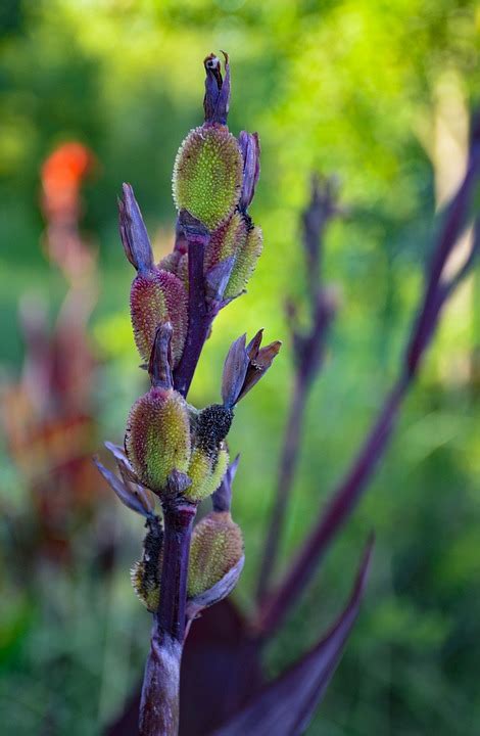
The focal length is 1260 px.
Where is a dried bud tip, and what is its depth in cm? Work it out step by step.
Position in the image: (134, 232)
Edge pixels: (123, 185), (144, 272)
Size in pixels = sqrt((144 - 123)^2 + (272 - 185)^2) = 89 px
True size: about 2.0 cm
Depth = focal length * true size / size in pixels = 1260 * 2.0 / 89 = 28.3 cm
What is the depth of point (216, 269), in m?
0.288
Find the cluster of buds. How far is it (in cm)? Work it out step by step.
Position in the image: (174, 350)
Edge pixels: (190, 615), (210, 55)
Size in pixels = sqrt((210 - 190)^2 + (615 - 55)^2) = 560 px
True size: about 12.8 cm
Depth = focal length * true size / size in pixels = 1260 * 12.8 / 560 = 28.8 cm
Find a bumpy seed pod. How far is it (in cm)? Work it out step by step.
Position in the image: (158, 437)
Edge pixels: (154, 490), (161, 387)
Size in pixels = sqrt((161 - 154)^2 + (490 - 387)^2) = 103 px
True size: about 2.2 cm
Depth = focal length * true size / size in pixels = 1260 * 2.2 / 103 = 26.9 cm
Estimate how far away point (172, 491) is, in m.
0.275
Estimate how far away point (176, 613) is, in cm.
28.8
